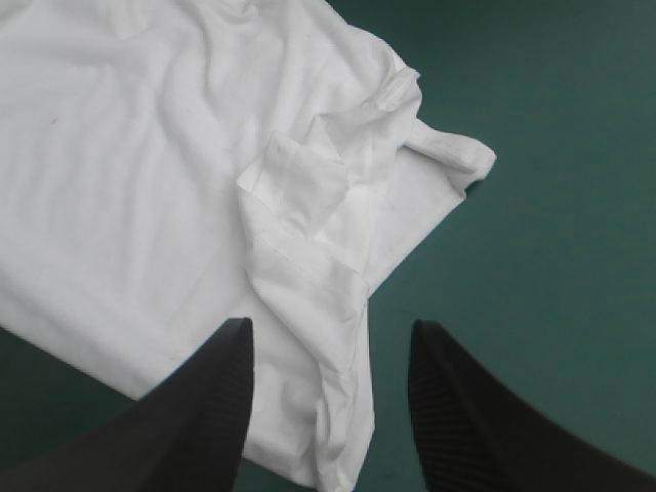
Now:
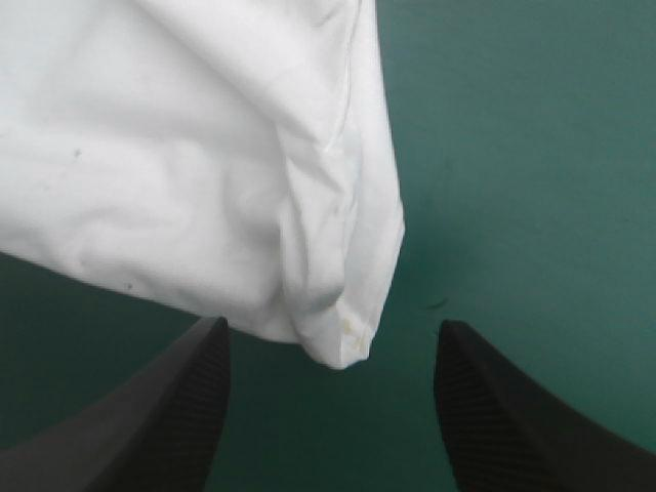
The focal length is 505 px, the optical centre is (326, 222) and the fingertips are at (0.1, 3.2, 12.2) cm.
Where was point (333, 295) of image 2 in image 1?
[340, 449]
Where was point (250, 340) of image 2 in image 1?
[284, 481]
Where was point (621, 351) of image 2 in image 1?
out of view
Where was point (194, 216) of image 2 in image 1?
[265, 405]
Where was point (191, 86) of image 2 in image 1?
[277, 339]
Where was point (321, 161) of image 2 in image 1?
[339, 382]
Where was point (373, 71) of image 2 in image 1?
[365, 344]
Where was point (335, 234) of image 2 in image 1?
[344, 417]
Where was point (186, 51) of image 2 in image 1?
[278, 322]
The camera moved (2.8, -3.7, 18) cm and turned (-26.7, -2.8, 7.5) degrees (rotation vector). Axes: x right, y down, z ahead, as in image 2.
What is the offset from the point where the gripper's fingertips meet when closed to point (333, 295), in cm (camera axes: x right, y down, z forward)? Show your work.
Same point in image 1: (340, 449)
Lens distortion: small
Without the rotation = (340, 449) rotated by (26.7, 2.8, -7.5) degrees = (375, 196)
Shift in y = 196 - 295 = -99 px
Pixels from centre = 196 - 222 = -26 px
Depth = (focal length * move down - pixels from centre * move ahead) / shift = (505 * (-3.7) - (-26) * 18) / (-99) = (-1868.5 - (-468)) / (-99) = -1400.5 / (-99) = 14.1 cm
Right of the camera = (x - centre x) * depth / focal length = (333 - 326) * 14.1 / 505 = 0.2 cm
Down from the camera = (y - centre y) * depth / focal length = (295 - 222) * 14.1 / 505 = 2.0 cm
Offset = (right, down, depth) - fingertips = (0.2, 2.0, 14.1) - (0.1, 3.2, 12.2) = (0.1, -1.2, 1.9) cm
Would the fingertips close on that exact spot? no
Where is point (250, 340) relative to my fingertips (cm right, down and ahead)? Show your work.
Same point in image 1: (284, 481)
Lens distortion: small
Without the rotation = (284, 481) rotated by (26.7, 2.8, -7.5) degrees = (328, 228)
Shift in y = 228 - 340 = -112 px
Pixels from centre = 228 - 222 = 6 px
Depth = (focal length * move down - pixels from centre * move ahead) / shift = (505 * (-3.7) - 6 * 18) / (-112) = (-1868.5 - 108) / (-112) = -1976.5 / (-112) = 17.6 cm
Right of the camera = (x - centre x) * depth / focal length = (250 - 326) * 17.6 / 505 = -2.6 cm
Down from the camera = (y - centre y) * depth / focal length = (340 - 222) * 17.6 / 505 = 4.1 cm
Offset = (right, down, depth) - fingertips = (-2.6, 4.1, 17.6) - (0.1, 3.2, 12.2) = (-2.7, 0.9, 5.4) cm
Would the fingertips close on that exact spot? no
